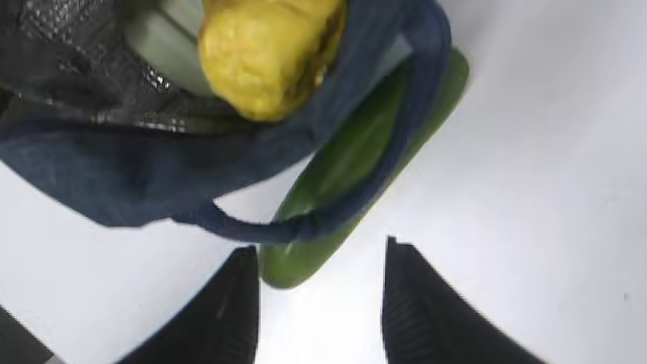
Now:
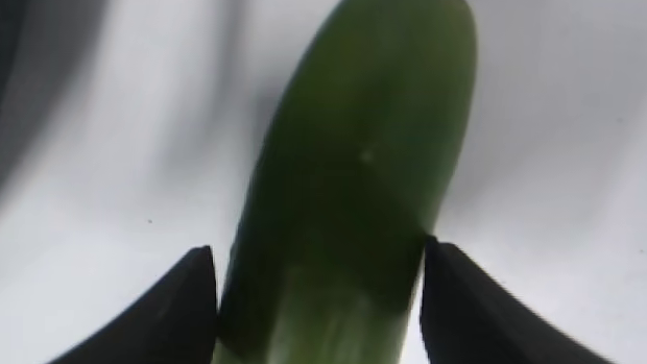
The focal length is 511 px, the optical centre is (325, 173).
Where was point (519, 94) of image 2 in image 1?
[483, 126]
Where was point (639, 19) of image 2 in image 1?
[539, 114]
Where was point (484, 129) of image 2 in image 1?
[464, 136]
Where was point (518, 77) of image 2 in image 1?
[485, 119]
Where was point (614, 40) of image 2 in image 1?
[527, 118]
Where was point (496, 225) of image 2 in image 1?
[454, 179]
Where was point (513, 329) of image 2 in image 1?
on the gripper
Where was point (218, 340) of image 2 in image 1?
on the gripper
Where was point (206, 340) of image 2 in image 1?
on the gripper
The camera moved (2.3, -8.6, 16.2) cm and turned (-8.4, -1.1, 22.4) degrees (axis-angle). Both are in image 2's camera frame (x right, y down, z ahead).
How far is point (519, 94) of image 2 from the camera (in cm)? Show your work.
In image 1: (483, 126)
Lens distortion: small
Without the rotation = (483, 126) rotated by (8.4, 1.1, -22.4) degrees = (453, -11)
Shift in y = -11 - 94 = -105 px
Pixels from centre = -11 - 173 = -184 px
Depth = (focal length × move down - pixels from centre × move ahead) / shift = (511 × (-8.6) - (-184) × 16.2) / (-105) = (-4394.6 - (-2980.8)) / (-105) = -1413.8 / (-105) = 13.5 cm
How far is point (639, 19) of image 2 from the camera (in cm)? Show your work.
In image 1: (539, 114)
Lens distortion: small
Without the rotation = (539, 114) rotated by (8.4, 1.1, -22.4) degrees = (504, -47)
Shift in x = 504 - 639 = -135 px
Pixels from centre = 504 - 325 = 179 px
Depth = (focal length × move right - pixels from centre × move ahead) / shift = (511 × 2.3 - 179 × 16.2) / (-135) = (1175.3 - 2899.8) / (-135) = -1724.5 / (-135) = 12.8 cm
